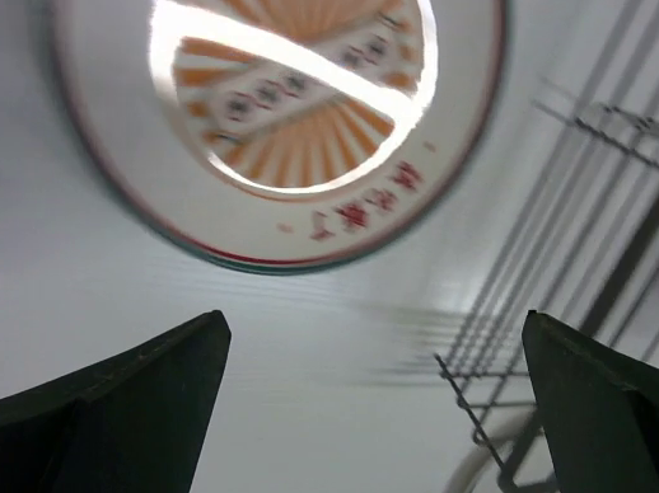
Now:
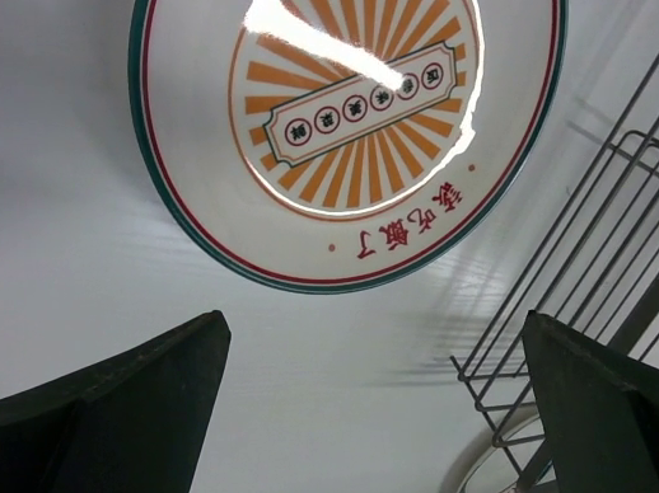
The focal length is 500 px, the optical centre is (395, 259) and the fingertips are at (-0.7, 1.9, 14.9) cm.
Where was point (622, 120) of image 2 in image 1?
[588, 96]
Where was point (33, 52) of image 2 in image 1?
out of view
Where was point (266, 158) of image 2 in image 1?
[206, 133]
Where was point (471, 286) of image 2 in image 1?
[445, 278]
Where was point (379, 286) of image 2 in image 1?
[340, 270]
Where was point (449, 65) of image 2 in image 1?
[392, 38]
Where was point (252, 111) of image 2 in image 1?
[185, 84]
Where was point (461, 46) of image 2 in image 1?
[402, 18]
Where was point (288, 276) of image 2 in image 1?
[237, 255]
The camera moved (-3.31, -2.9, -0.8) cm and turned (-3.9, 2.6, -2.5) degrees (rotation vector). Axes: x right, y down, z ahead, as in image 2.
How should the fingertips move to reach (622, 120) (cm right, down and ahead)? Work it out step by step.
Same point in image 1: (588, 96)
Lens distortion: small
With the camera's turn undone = (588, 96) rotated by (3.9, -2.6, 2.5) degrees = (574, 69)
Disparity in y = 69 − 120 = -51 px
Pixels from centre = 69 − 259 = -190 px
Depth = (focal length × move down − pixels from centre × move ahead) / disparity = (500 × (-2.9) − (-190) × (-0.8)) / (-51) = (-1450 − 152) / (-51) = -1602 / (-51) = 31.4 cm
Right of the camera ≈ 14.4 cm
Down from the camera ≈ -8.9 cm
From the fingertips = (right, down, depth) − fingertips = (14.4, -8.9, 31.4) − (-0.7, 1.9, 14.9) = (15.1, -10.8, 16.5) cm
Between the fingers? no
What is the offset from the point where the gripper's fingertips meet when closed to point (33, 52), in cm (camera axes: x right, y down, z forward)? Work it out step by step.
Same point in image 1: out of view, so can't triangulate
Depth ≈ 15.6 cm
Right of the camera ≈ -11.4 cm
Down from the camera ≈ -6.6 cm
From the fingertips = (right, down, depth) − fingertips = (-11.4, -6.6, 15.6) − (-0.7, 1.9, 14.9) = (-10.7, -8.5, 0.7) cm
Between the fingers? no
